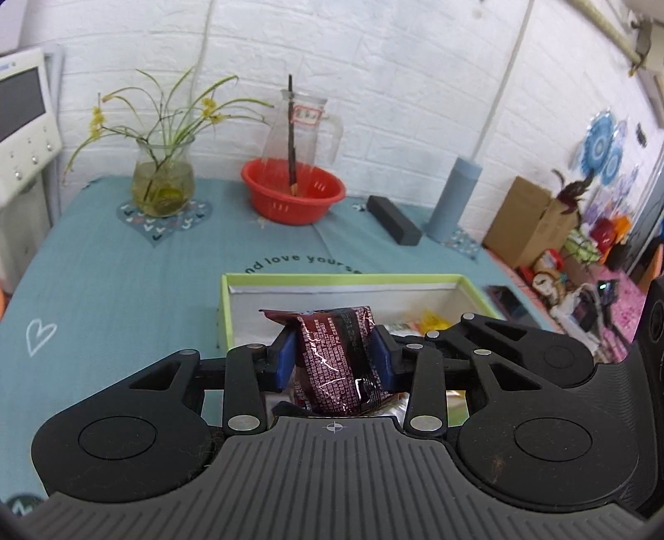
measured depth of pixel [120, 96]	39.9 cm
lens-to-pixel [578, 236] distance	92.1 cm
pixel [151, 182] depth	40.2 cm
far object pixel [413, 171] vs pixel [265, 69]	Pixel [413, 171]
depth to pixel [143, 307]	29.4 cm
